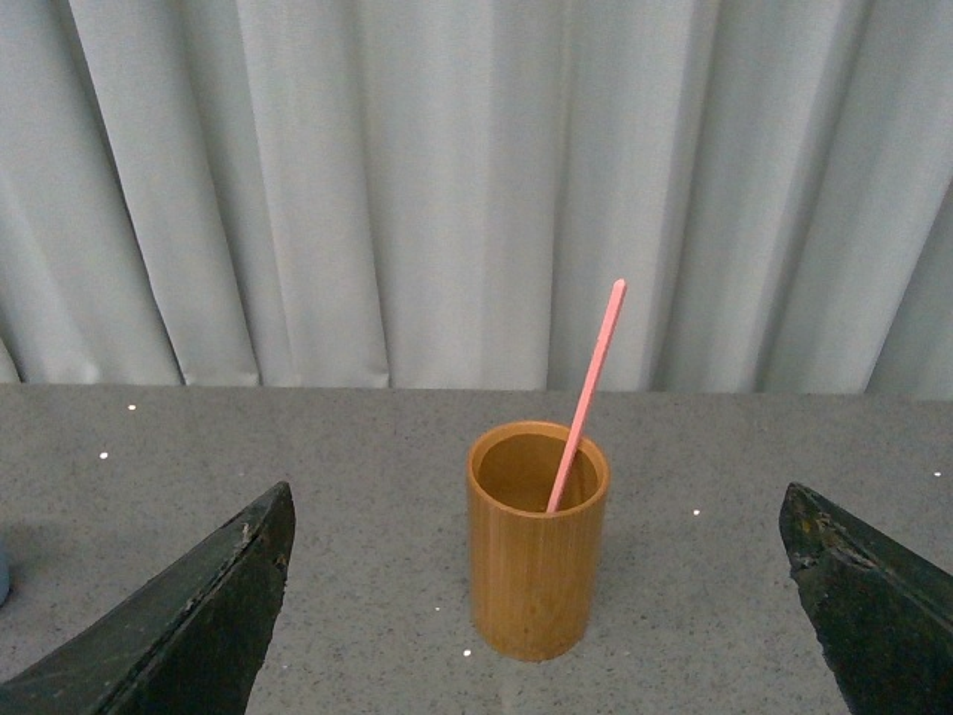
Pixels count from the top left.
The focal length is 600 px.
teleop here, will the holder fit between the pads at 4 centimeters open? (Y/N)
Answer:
N.
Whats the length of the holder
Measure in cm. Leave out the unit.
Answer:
14.8
